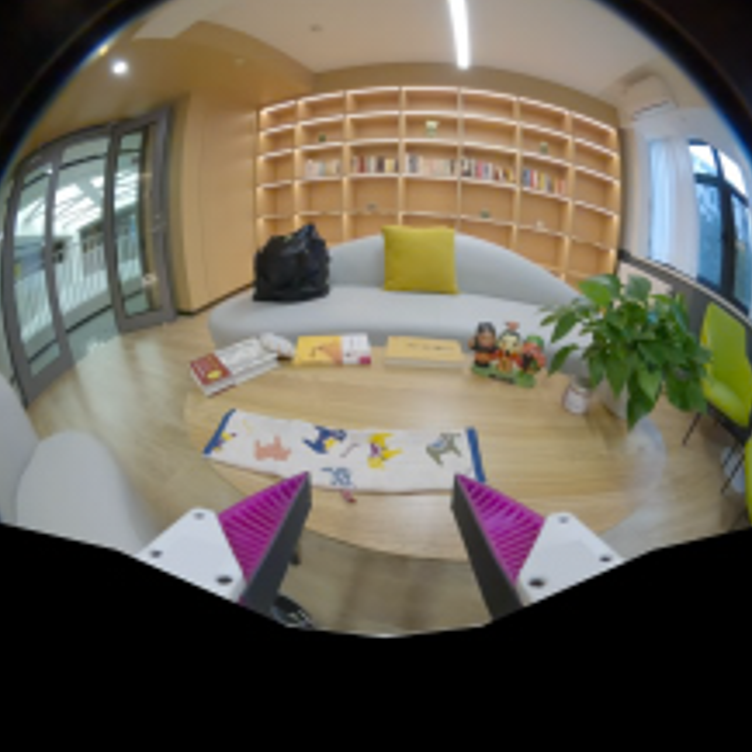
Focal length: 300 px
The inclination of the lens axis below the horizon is 31 degrees.
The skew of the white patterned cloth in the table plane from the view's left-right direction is 4 degrees.
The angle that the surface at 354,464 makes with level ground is 1 degree.
